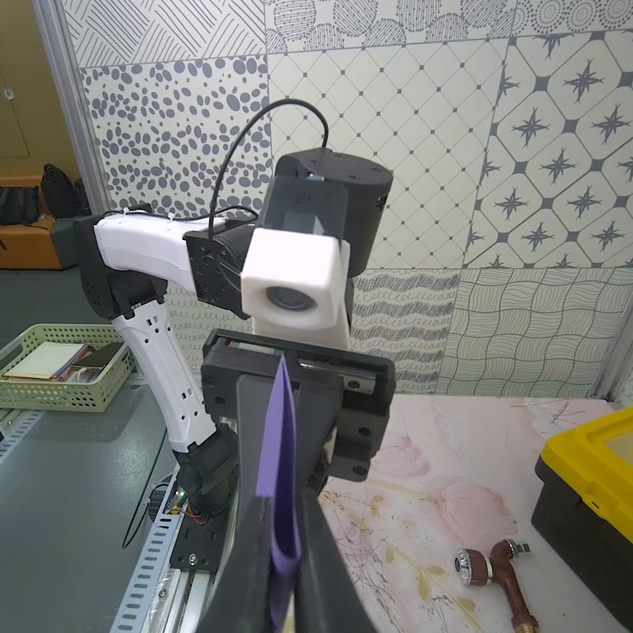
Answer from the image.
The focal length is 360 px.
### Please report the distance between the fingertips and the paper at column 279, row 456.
1.4 cm

